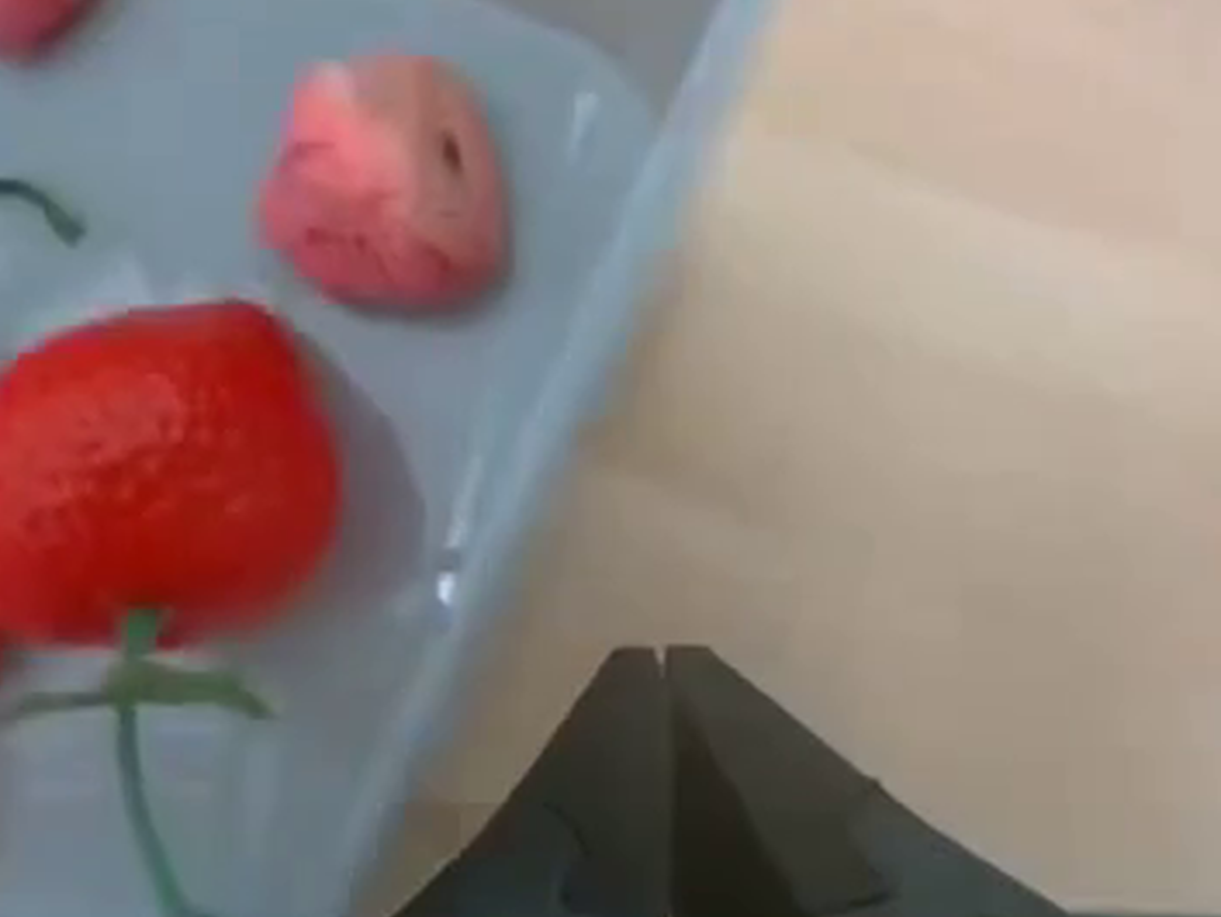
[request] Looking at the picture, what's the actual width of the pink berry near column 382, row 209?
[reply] 2.8 centimeters
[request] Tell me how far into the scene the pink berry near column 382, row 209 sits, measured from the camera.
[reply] 13.5 centimeters
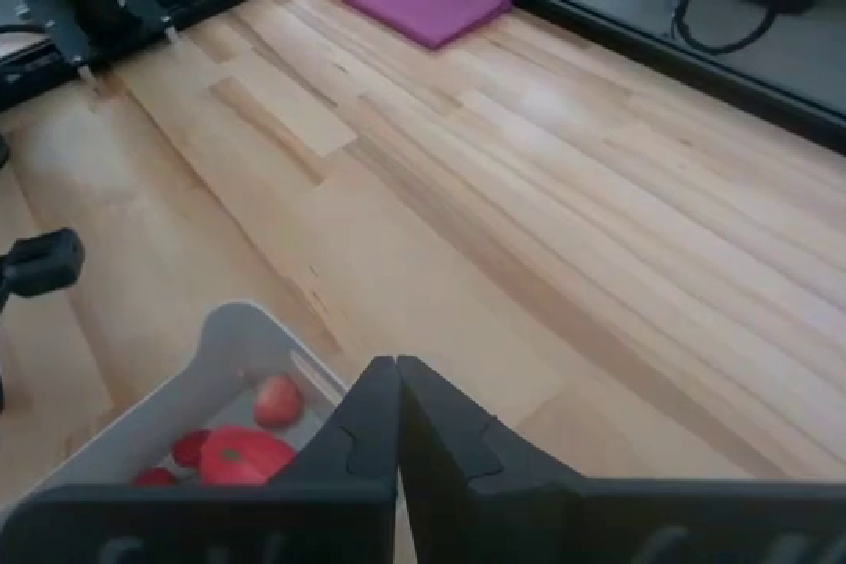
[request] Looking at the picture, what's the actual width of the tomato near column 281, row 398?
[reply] 2.7 centimeters
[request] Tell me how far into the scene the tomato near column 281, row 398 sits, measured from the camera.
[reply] 29.2 centimeters
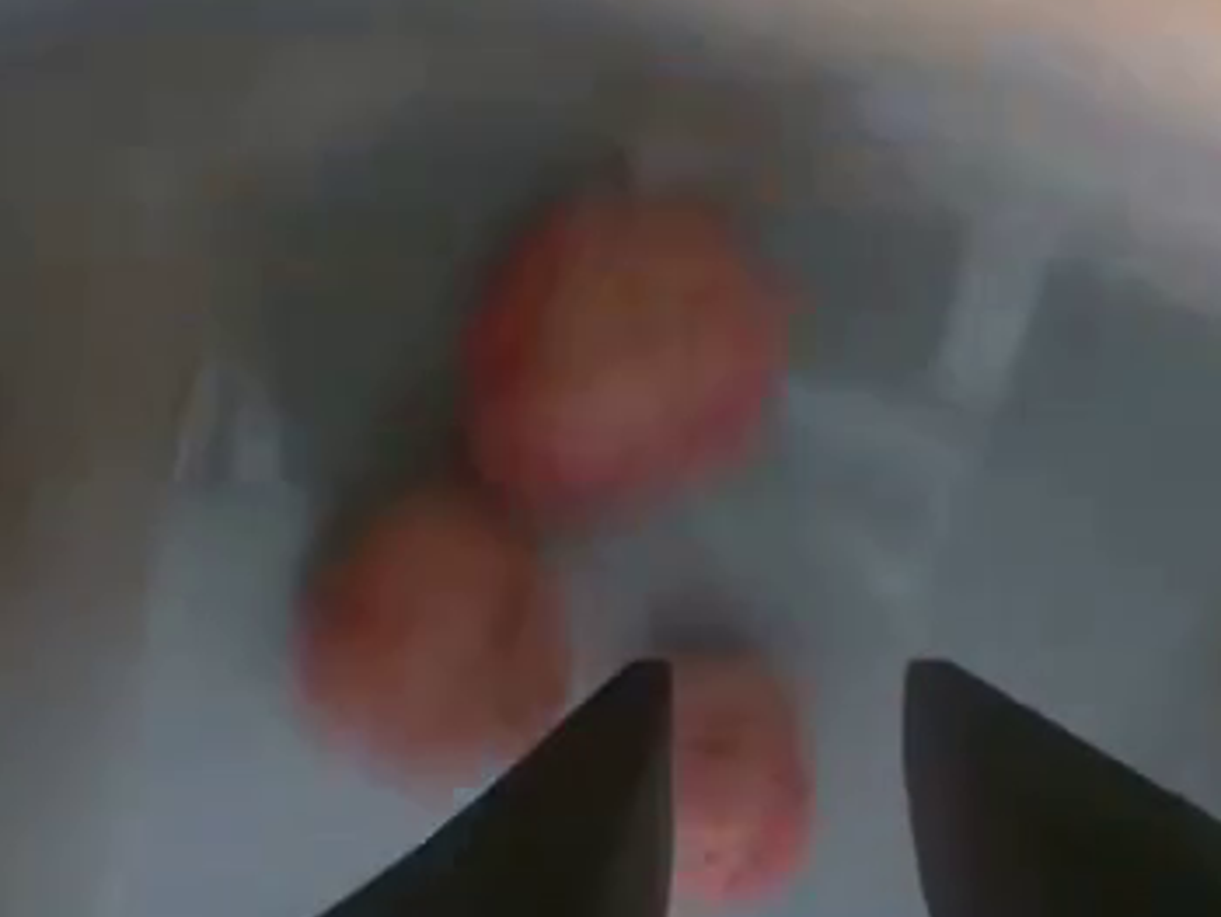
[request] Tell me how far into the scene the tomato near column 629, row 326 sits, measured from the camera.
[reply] 10.9 centimeters
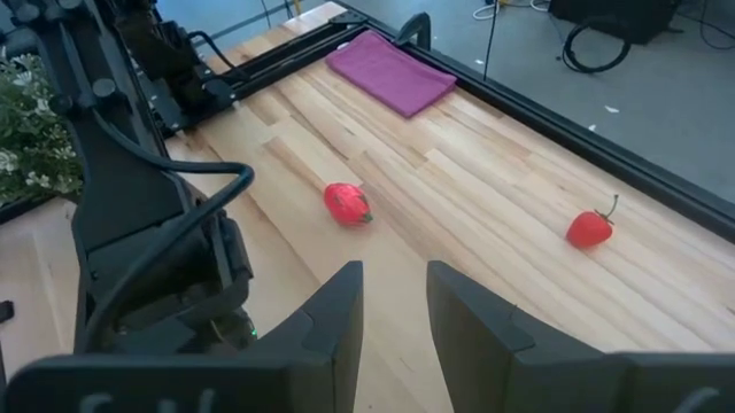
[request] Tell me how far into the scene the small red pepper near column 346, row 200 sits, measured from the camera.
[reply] 46.0 centimeters
